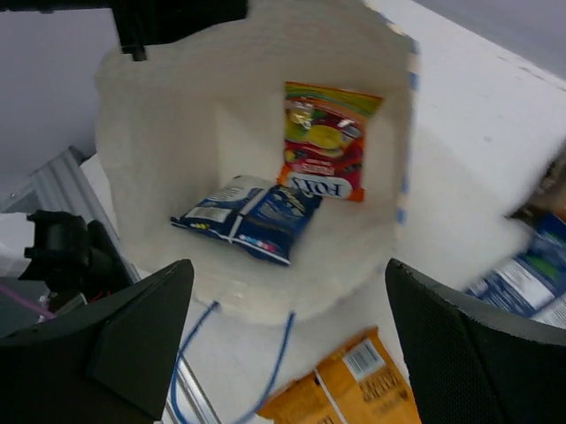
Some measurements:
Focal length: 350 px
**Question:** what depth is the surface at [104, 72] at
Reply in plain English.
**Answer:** Somewhere near 288 millimeters.

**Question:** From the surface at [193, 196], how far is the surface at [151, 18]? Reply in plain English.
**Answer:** Straight line: 246 millimeters.

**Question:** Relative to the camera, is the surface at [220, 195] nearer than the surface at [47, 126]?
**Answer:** yes

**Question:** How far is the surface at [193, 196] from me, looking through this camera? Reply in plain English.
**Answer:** Its depth is about 446 millimeters.

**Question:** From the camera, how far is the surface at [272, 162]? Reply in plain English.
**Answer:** The surface at [272, 162] sits about 528 millimeters away.

